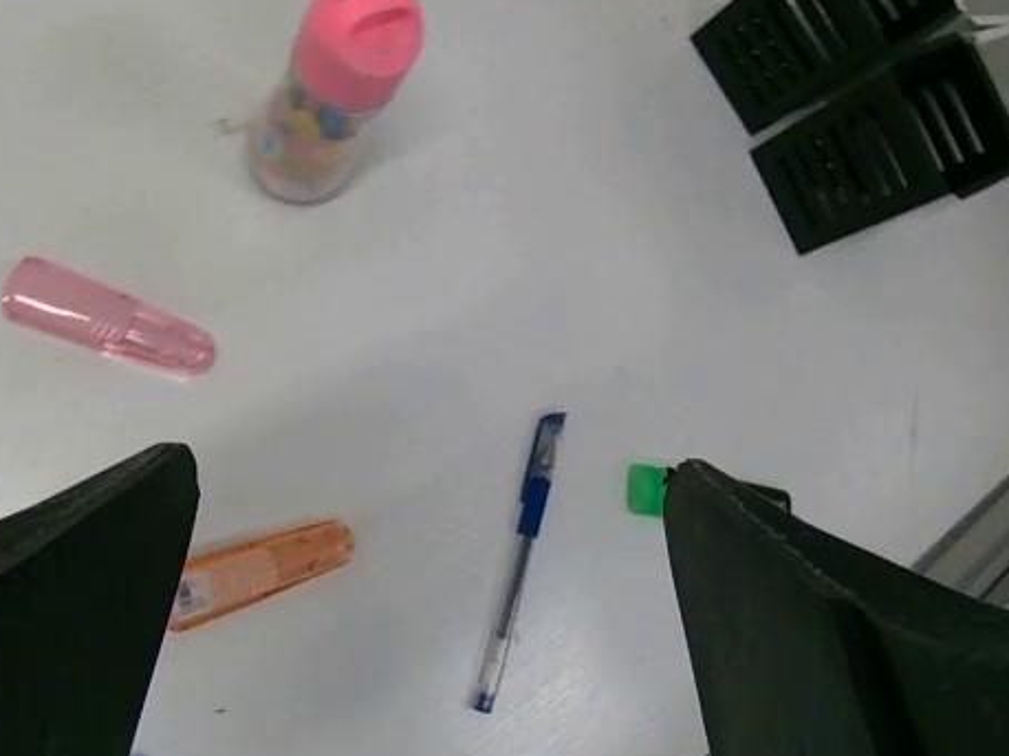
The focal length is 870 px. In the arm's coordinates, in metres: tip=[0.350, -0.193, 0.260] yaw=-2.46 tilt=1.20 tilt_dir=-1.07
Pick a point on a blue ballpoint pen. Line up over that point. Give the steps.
Blue ballpoint pen: at (551, 426)
Spot straight below the gripper: (211, 555)
Offset right in the image ≈ 0.162 m
Offset up in the image ≈ 0.071 m
Image right, in the arm's axes = (cos(yaw), sin(yaw)) = (cos(-2.46), sin(-2.46)) = (-0.777, -0.630)
Image up, in the arm's axes = (-sin(yaw), cos(yaw)) = (0.630, -0.777)
Move = offset right · image right + offset up · image up = 0.162 · (-0.777, -0.630) + 0.071 · (0.630, -0.777) = (-0.081, -0.157) m
Target = tip + move = (0.350, -0.193) + (-0.081, -0.157) = (0.269, -0.350) m
Distance to move = √((-0.081)² + (-0.157)²) = 0.177 m
Lined up already (within 0.02 m)? 0.177 ≥ 0.02, so no
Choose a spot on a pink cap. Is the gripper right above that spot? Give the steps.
Pink cap: at (360, 34)
Spot straight below the gripper: (211, 555)
Offset right in the image ≈ 0.016 m
Offset up in the image ≈ 0.170 m
Image right, in the arm's axes = (cos(yaw), sin(yaw)) = (cos(-2.46), sin(-2.46)) = (-0.777, -0.630)
Image up, in the arm's axes = (-sin(yaw), cos(yaw)) = (0.630, -0.777)
Move = offset right · image right + offset up · image up = 0.016 · (-0.777, -0.630) + 0.170 · (0.630, -0.777) = (0.095, -0.142) m
Target = tip + move = (0.350, -0.193) + (0.095, -0.142) = (0.445, -0.335) m
Distance to move = √(0.095² + (-0.142)²) = 0.171 m
Lined up (within 0.02 m)? 0.171 ≥ 0.02, so no
